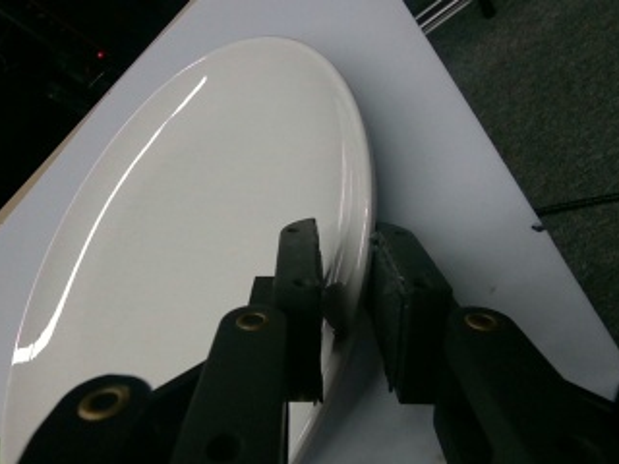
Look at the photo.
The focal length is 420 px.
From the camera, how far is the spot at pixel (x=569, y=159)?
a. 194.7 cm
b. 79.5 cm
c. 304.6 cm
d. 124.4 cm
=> b
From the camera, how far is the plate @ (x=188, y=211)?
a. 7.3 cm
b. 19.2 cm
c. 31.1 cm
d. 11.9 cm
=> b
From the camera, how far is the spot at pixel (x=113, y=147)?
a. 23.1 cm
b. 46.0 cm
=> a
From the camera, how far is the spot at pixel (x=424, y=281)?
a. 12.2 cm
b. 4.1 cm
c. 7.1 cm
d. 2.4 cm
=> c
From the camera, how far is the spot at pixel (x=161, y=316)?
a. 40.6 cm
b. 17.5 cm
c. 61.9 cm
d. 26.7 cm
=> b
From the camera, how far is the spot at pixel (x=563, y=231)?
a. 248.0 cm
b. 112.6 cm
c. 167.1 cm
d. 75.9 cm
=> d
